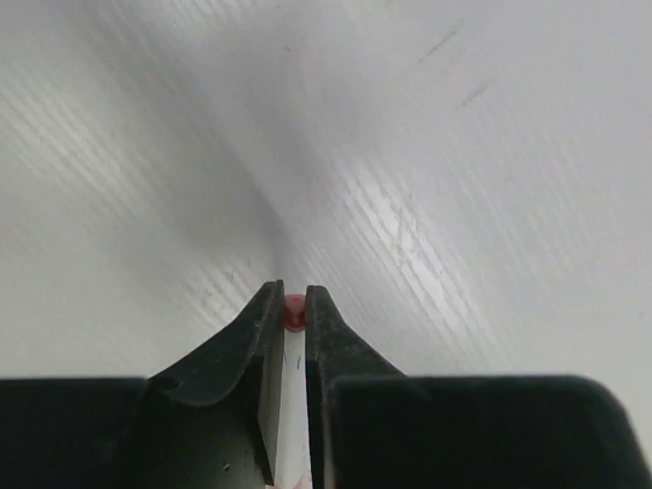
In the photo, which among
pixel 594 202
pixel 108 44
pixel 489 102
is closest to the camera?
pixel 108 44

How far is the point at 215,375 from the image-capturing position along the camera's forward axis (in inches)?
3.04

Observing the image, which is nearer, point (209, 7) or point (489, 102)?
point (209, 7)

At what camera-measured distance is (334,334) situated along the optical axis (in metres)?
0.099

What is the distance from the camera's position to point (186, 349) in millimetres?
177

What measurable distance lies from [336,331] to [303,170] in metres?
0.073

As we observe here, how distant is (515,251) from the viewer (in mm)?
185

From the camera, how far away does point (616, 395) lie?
0.223 m

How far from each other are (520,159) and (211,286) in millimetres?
120

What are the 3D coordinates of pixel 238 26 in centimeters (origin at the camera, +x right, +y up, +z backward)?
(-2.6, 6.5, -14.0)

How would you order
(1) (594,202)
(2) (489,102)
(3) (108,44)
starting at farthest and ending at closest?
(1) (594,202), (2) (489,102), (3) (108,44)

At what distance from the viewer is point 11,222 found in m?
0.149

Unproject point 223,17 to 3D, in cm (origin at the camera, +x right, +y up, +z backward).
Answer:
(-3.0, 6.7, -13.8)

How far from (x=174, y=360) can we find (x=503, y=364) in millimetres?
137

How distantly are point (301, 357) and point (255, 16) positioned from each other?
0.404 ft

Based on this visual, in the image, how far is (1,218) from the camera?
14.8cm

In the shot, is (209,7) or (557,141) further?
(557,141)

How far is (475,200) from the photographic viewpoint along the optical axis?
0.571 feet

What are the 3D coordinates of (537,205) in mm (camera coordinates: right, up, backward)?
(80, 15, -179)

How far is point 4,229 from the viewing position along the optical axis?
5.89 inches

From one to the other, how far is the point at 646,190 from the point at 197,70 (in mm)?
172

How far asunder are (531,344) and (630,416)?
0.076m

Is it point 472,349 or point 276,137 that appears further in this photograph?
point 472,349
